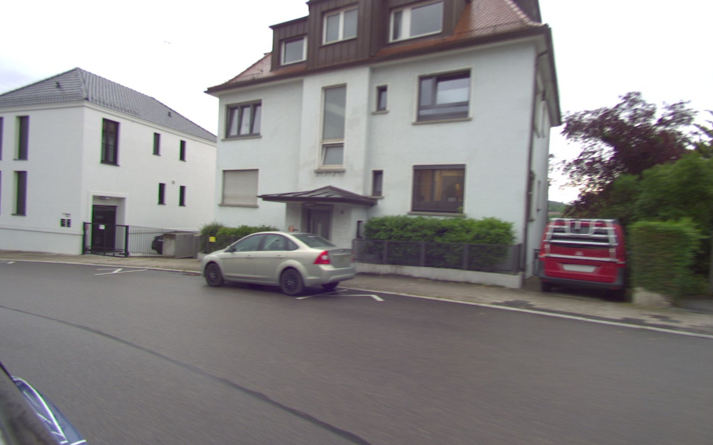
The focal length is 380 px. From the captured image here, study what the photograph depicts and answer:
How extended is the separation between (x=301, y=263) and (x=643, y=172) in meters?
16.4

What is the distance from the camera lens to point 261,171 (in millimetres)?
16441

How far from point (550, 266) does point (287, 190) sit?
10.1 metres

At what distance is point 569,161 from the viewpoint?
21.3 m

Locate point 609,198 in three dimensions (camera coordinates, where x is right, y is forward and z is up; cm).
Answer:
(1213, 1848, 113)

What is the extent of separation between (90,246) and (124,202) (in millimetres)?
3233

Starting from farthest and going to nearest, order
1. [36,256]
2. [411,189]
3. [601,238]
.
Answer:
[36,256] > [411,189] > [601,238]

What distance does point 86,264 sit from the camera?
15.6 meters

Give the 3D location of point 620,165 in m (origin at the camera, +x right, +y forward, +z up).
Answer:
(11.47, 16.76, 2.44)

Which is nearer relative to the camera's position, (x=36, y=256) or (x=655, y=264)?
(x=655, y=264)

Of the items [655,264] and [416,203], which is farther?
[416,203]

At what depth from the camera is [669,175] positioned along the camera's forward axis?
13418 mm

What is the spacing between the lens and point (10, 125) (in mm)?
20203

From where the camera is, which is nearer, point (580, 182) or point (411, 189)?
point (411, 189)

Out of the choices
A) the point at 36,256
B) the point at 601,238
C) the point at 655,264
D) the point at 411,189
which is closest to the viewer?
the point at 655,264

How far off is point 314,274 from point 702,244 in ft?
26.7

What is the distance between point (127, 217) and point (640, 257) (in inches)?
909

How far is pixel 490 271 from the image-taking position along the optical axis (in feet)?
38.4

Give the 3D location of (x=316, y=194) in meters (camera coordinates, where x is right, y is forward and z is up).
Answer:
(-1.56, 14.61, 1.04)

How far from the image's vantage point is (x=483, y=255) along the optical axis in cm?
1088

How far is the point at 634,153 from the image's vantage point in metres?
16.2

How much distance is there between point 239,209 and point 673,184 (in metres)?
16.5

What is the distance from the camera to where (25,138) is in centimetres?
2028
